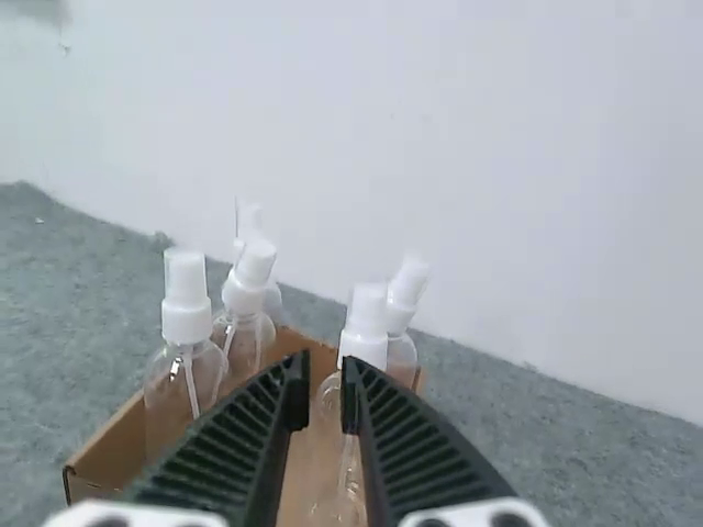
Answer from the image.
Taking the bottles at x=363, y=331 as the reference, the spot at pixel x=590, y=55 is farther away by thirteen centimetres.
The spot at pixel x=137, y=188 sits fifty-six centimetres from the camera.
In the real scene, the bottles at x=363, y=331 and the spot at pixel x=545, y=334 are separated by twenty-seven centimetres, point to point.
